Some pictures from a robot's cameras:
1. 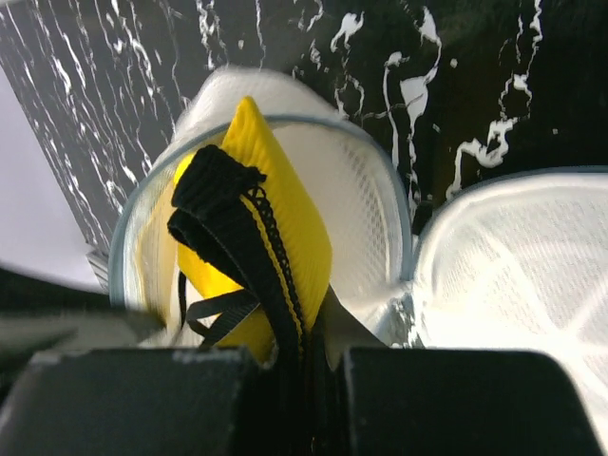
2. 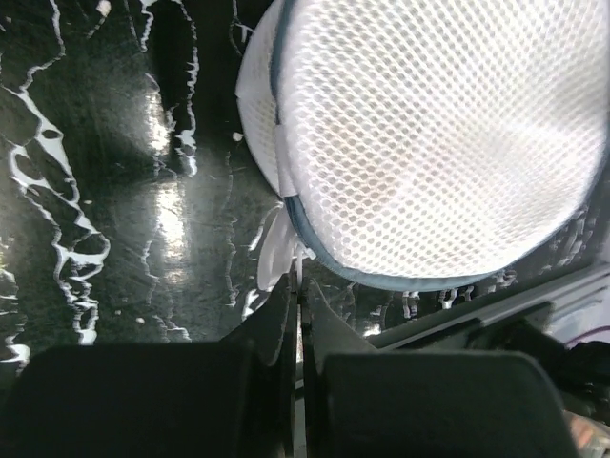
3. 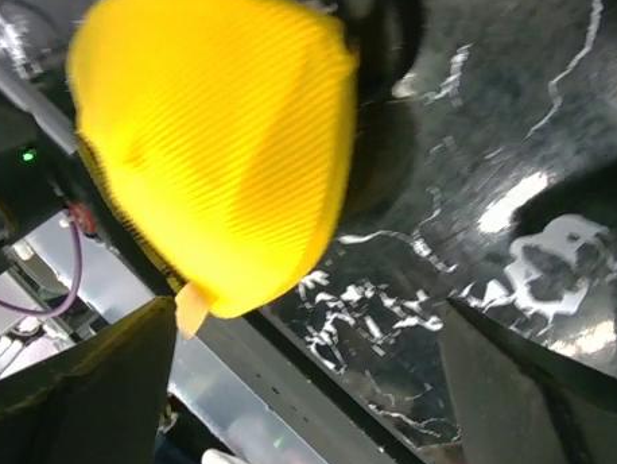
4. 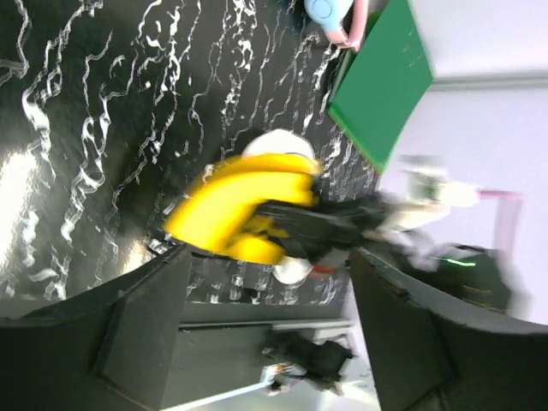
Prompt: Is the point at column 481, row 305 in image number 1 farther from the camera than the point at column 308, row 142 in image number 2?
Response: yep

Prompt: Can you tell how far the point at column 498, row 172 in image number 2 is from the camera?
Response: 6.6 inches

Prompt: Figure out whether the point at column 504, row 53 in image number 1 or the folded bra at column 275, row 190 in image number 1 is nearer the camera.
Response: the folded bra at column 275, row 190 in image number 1

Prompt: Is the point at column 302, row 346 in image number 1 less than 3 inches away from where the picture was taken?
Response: nope

